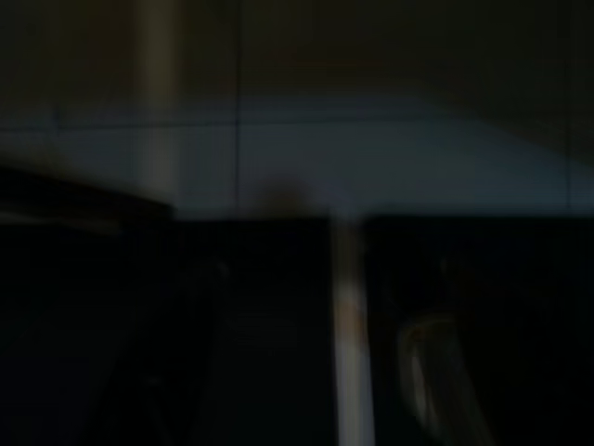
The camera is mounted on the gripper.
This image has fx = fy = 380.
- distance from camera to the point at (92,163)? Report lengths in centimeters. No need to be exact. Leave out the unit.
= 78
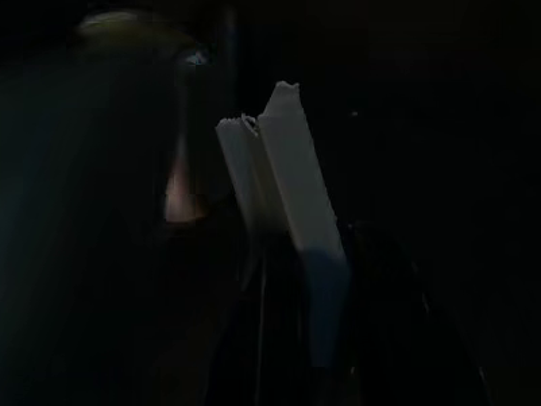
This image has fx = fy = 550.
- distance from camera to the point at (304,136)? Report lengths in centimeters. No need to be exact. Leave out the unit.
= 9
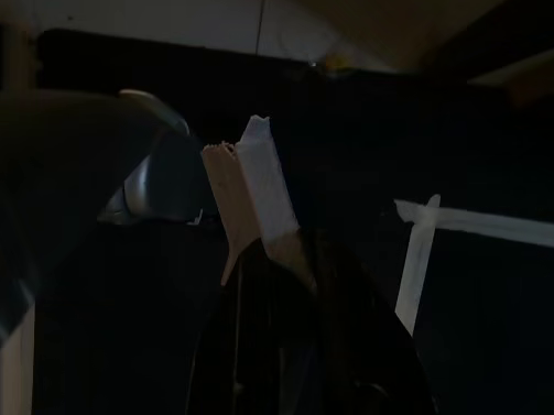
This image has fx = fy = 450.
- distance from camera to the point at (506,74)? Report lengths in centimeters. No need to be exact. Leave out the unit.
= 64
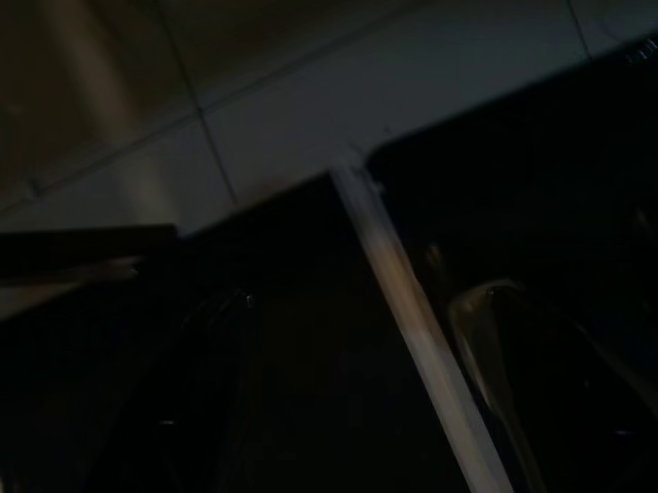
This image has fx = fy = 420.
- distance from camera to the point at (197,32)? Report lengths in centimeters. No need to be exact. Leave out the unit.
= 75
